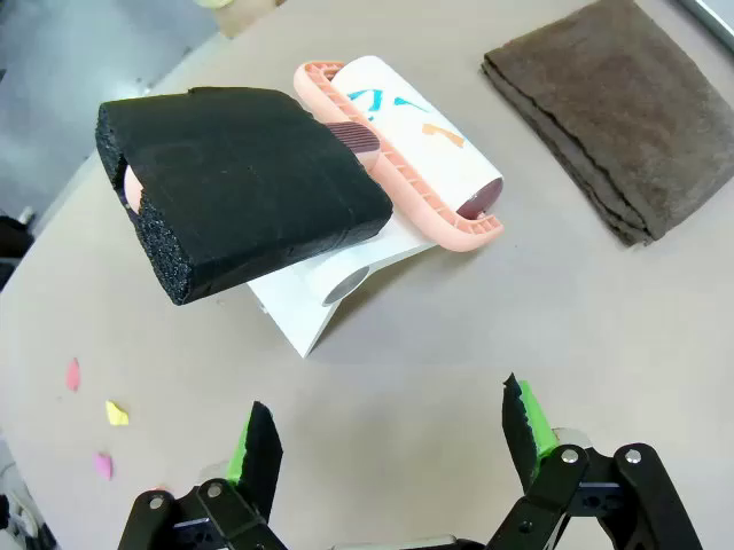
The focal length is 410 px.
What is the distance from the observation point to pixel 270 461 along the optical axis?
0.407ft

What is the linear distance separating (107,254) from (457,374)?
0.888ft

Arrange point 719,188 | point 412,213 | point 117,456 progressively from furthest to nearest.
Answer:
point 117,456 > point 719,188 > point 412,213

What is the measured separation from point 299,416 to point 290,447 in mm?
21

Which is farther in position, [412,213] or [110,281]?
[110,281]

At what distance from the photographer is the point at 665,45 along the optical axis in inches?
9.19

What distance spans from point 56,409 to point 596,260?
1.399ft

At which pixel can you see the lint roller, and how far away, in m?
[419,155], 0.188 m

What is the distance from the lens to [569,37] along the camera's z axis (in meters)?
0.236

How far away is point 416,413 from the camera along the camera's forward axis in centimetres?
23.5

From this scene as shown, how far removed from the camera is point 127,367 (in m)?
0.263

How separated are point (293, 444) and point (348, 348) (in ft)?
0.228

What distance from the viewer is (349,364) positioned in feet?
0.797

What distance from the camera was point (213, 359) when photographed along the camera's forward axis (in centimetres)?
25.4

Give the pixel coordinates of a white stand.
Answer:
(311, 315)

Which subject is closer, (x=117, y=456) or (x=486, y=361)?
(x=486, y=361)

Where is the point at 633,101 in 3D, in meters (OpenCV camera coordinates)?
(0.179, -0.135, 0.226)

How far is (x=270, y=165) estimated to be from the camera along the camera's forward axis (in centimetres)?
12.4

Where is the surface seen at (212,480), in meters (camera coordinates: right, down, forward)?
(-0.042, 0.048, 0.094)
